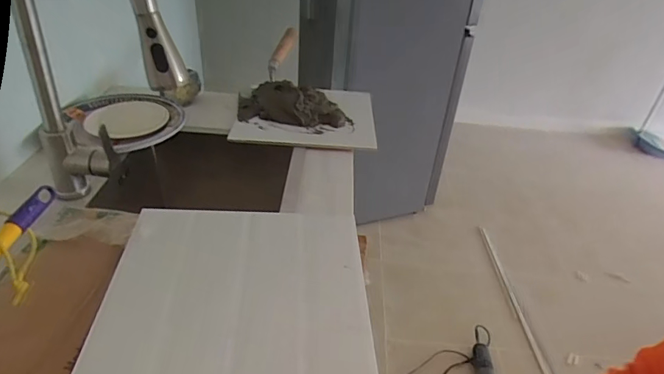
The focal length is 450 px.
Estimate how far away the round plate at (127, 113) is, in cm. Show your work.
Endpoints: (67, 117), (184, 112)
True size ≈ 23.6 cm
Apparent size = √((184 − 67)² + (117 − 112)²) = 117 px
Depth = focal length × true size ÷ apparent size = 450 × 23.6 ÷ 117 = 90.8 cm
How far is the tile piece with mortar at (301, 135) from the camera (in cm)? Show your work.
Endpoints: (234, 120), (375, 127)
True size ≈ 32.0 cm
Apparent size = √((375 − 234)² + (127 − 120)²) = 141 px
Depth = focal length × true size ÷ apparent size = 450 × 32.0 ÷ 141 = 102.1 cm
